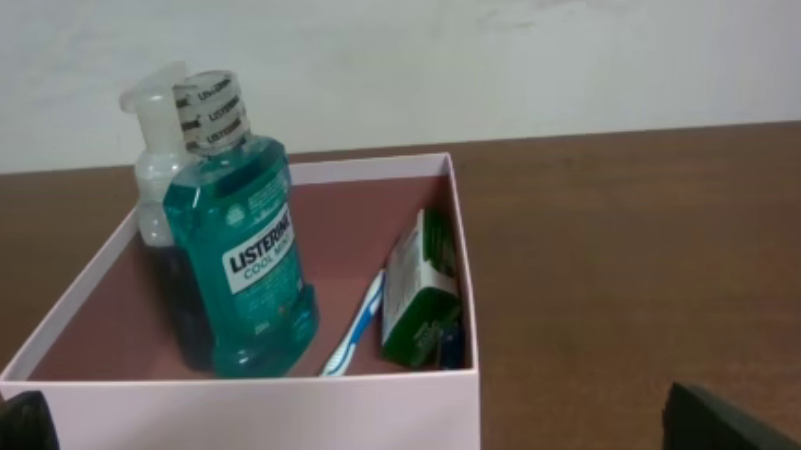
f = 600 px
finger-to-blue toothbrush seen at (353, 326) gap: 28.4 cm
the green pack seen at (416, 289) left or right of hand: right
fingertip-to-teal mouthwash bottle seen at (241, 250) distance: 21.4 cm
lens-to-green pack seen at (416, 289) distance: 32.4 cm
